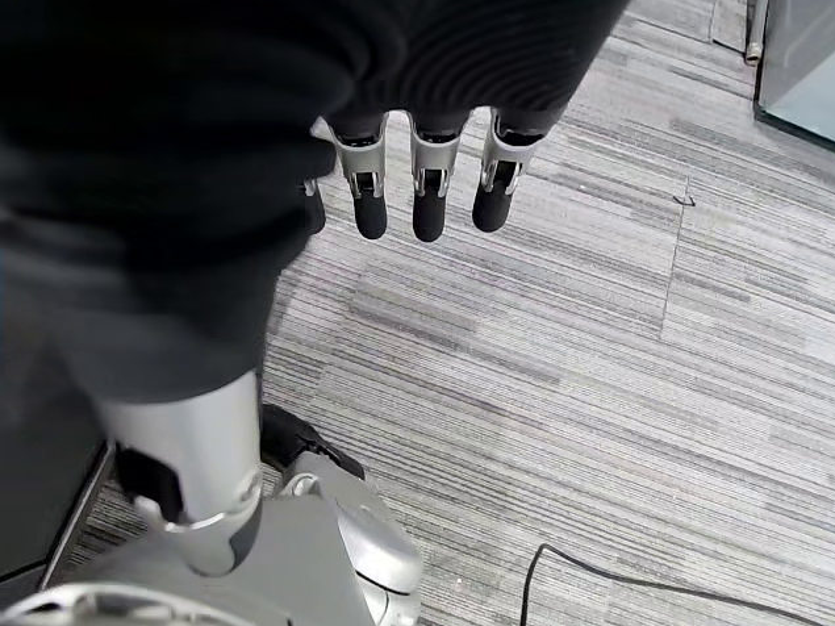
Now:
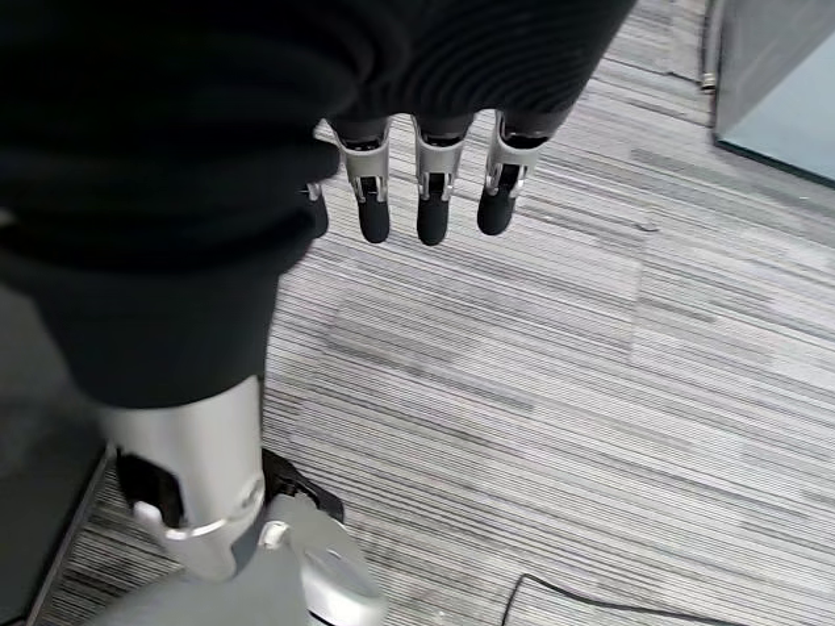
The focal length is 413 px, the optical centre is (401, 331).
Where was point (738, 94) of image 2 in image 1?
[784, 66]
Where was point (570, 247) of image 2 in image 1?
[603, 219]
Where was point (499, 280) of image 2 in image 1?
[528, 250]
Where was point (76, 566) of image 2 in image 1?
[94, 521]
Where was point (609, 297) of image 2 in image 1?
[642, 272]
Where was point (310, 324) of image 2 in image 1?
[334, 288]
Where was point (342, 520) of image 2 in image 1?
[364, 483]
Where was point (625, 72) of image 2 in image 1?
[666, 38]
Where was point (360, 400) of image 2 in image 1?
[382, 367]
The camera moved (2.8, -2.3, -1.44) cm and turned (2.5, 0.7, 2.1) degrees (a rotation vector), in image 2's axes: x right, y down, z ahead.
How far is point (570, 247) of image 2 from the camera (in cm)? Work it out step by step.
In image 1: (603, 219)
Lens distortion: small
With the camera's turn undone = (603, 219) rotated by (-2.5, -0.7, -2.1) degrees = (591, 232)
Disparity in x = 591 − 570 = 21 px
Pixels from centre = 591 − 401 = 190 px
Depth = (focal length × move right − pixels from centre × move ahead) / disparity = (413 × 2.8 − 190 × (-1.44)) / 21 = (1156.4 − (-273.6)) / 21 = 1430 / 21 = 68.1 cm
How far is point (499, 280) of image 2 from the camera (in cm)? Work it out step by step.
In image 1: (528, 250)
Lens distortion: small
With the camera's turn undone = (528, 250) rotated by (-2.5, -0.7, -2.1) degrees = (519, 264)
Disparity in x = 519 − 499 = 20 px
Pixels from centre = 519 − 401 = 118 px
Depth = (focal length × move right − pixels from centre × move ahead) / disparity = (413 × 2.8 − 118 × (-1.44)) / 20 = (1156.4 − (-169.92)) / 20 = 1326.32 / 20 = 66.3 cm
